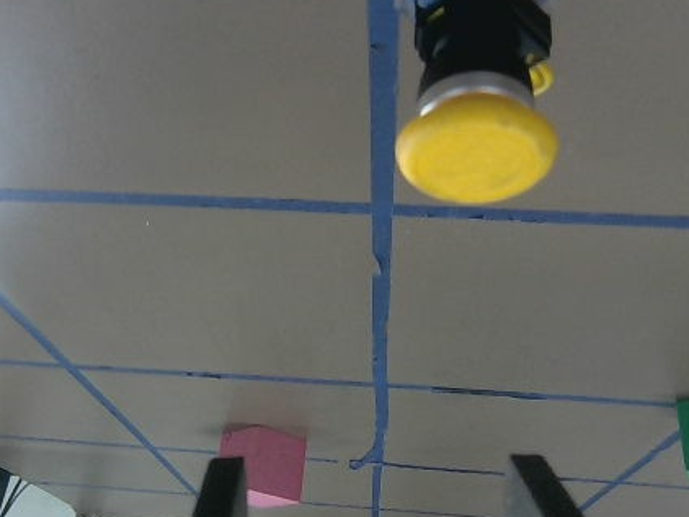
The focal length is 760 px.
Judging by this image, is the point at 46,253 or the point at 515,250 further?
the point at 46,253

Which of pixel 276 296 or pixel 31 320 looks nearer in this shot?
pixel 276 296

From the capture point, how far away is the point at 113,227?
14.81 inches

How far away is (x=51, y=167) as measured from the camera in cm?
33.4

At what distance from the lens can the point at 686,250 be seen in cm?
35.8

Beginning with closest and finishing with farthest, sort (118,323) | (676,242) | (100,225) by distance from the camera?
(676,242) < (100,225) < (118,323)

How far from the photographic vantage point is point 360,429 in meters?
0.66

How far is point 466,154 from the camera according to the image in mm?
183

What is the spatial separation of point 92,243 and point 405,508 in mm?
644

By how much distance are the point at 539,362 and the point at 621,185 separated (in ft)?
0.66

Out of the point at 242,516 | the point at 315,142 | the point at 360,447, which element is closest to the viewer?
the point at 242,516

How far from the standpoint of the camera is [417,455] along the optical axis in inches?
28.09

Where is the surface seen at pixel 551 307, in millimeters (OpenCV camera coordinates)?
(113, 27, 420)

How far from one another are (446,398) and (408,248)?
225 mm

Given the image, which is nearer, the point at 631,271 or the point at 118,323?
the point at 631,271

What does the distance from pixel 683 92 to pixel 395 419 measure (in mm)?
409

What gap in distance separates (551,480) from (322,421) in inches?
20.44

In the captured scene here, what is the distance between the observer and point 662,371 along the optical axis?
48.7 cm

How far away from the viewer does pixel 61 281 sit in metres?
0.44

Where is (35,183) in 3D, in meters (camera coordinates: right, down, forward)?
(-0.141, -0.034, 0.345)

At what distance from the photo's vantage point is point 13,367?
22.80 inches

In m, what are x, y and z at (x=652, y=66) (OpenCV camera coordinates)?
(0.101, -0.063, 0.257)

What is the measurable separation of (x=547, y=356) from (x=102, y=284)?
274 millimetres
